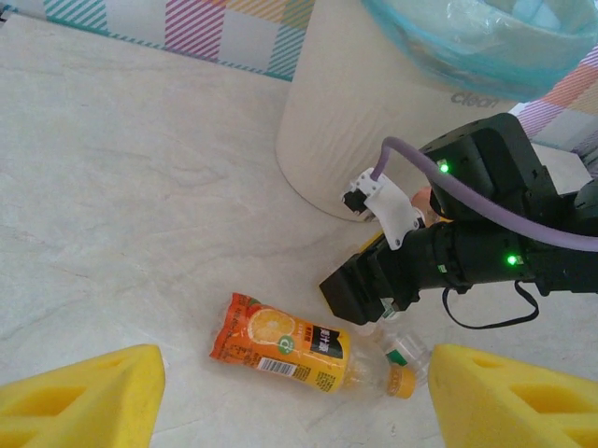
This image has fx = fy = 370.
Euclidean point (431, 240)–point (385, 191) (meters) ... 0.063
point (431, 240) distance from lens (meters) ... 0.307
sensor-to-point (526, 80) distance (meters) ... 0.298
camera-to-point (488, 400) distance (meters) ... 0.066
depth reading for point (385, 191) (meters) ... 0.341
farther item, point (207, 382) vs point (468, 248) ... point (207, 382)
